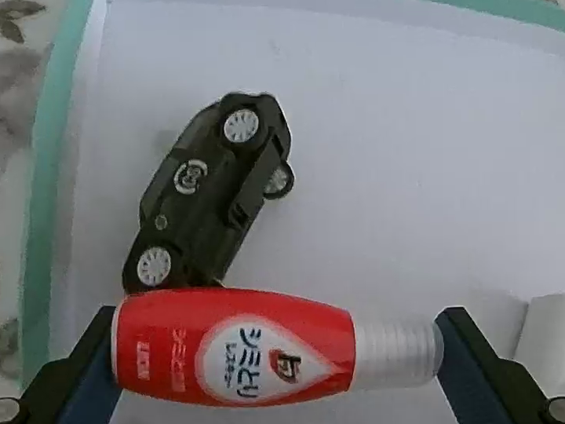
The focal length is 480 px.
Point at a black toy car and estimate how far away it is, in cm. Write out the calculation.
Position in the image: (211, 191)
Endpoints: (159, 166), (249, 231)
Size in the image = √((249 − 159)² + (231 − 166)²) = 111 px
Real size ≈ 3.1 cm
Distance = focal length × real size / size in the image = 480 × 3.1 / 111 = 13.4 cm
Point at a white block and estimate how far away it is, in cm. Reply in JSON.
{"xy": [564, 340], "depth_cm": 13.5}
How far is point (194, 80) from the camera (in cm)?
16.7
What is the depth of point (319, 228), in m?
0.16
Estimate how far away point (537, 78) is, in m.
0.20
